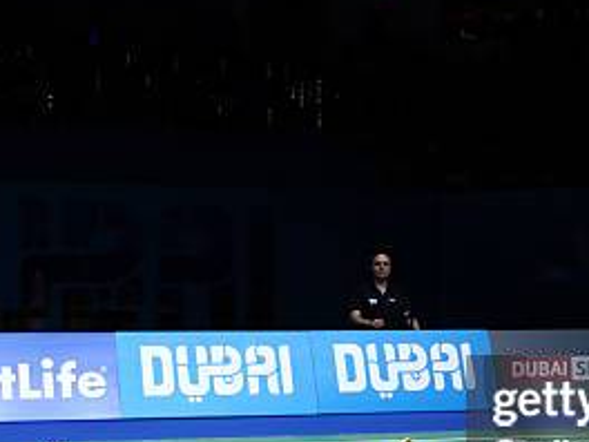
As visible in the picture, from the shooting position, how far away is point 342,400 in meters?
17.5

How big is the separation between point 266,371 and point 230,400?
61cm

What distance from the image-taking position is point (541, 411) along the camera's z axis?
57.9 ft

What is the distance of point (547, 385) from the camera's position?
58.6 ft

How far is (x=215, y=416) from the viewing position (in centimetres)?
1684

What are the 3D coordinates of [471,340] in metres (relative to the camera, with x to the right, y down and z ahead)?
(2.26, 1.52, 18.38)

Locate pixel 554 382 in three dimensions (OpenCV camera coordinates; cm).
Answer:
(324, 202, 1791)

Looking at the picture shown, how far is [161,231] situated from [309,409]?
11.8 m

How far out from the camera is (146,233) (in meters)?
28.4

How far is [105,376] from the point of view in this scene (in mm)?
16833

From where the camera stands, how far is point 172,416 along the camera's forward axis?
16.7 metres

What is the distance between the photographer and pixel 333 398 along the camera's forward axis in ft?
57.2

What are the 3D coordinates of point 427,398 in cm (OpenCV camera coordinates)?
(164, 220, 1785)

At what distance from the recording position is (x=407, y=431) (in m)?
16.8
